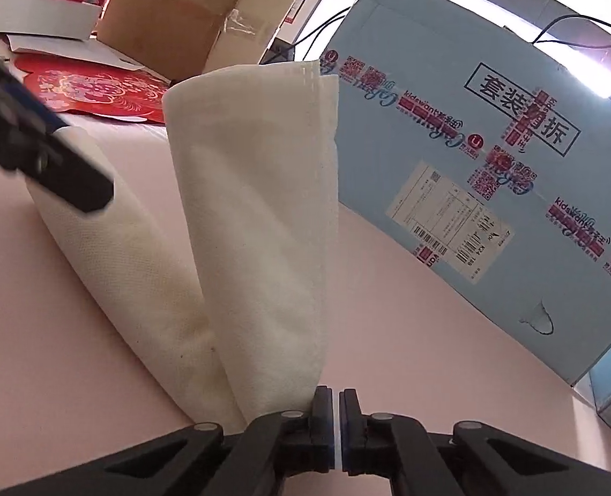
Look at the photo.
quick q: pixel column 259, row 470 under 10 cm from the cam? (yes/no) Yes
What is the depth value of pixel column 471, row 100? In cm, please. 38.7 cm.
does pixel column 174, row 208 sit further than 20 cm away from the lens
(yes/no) Yes
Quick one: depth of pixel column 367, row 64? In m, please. About 0.434 m from the camera.
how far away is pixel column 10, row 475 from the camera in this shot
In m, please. I'd estimate 0.081 m.
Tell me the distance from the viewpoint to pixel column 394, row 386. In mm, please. Close to 220 mm.
